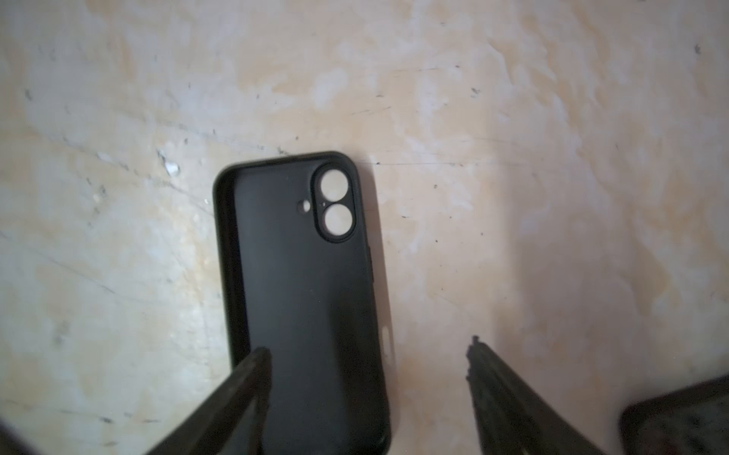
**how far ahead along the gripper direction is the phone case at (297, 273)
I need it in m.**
Something like 0.048 m.

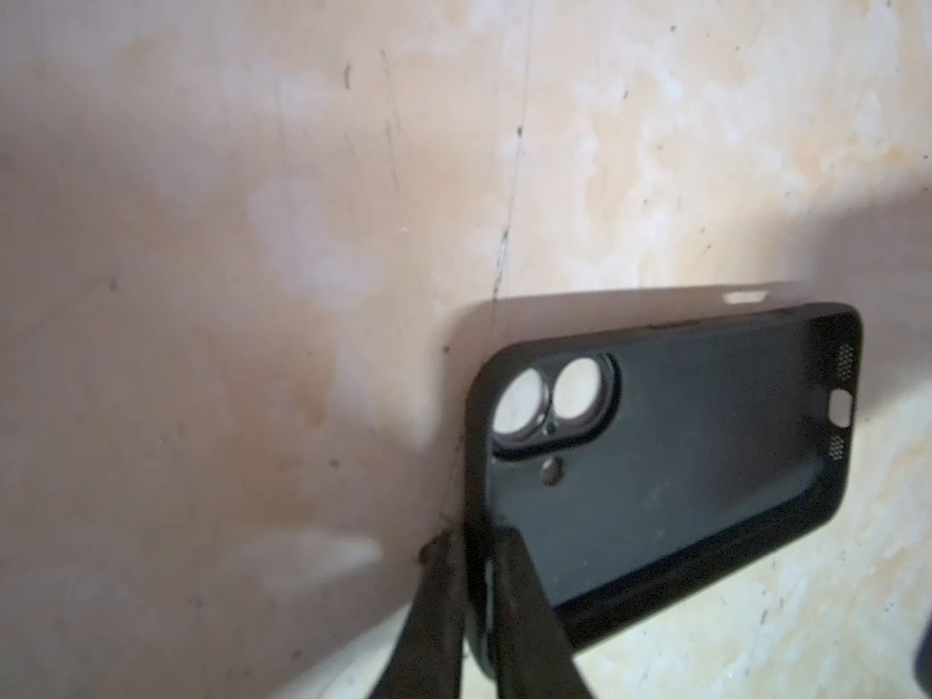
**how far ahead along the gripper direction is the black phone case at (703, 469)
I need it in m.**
Something like 0.032 m.

